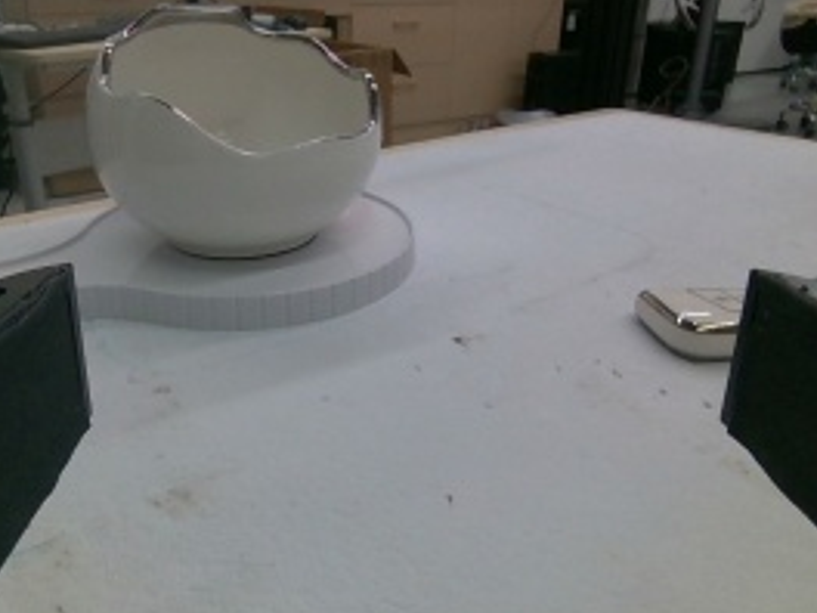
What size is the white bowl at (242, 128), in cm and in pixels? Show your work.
True span ≈ 12.3 cm
Edges: (91, 82), (362, 190)
Span in the image = √((362 - 91)² + (190 - 82)²) = 292 px
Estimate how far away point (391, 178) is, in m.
0.477
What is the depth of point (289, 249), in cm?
31.7
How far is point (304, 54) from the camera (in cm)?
35.0
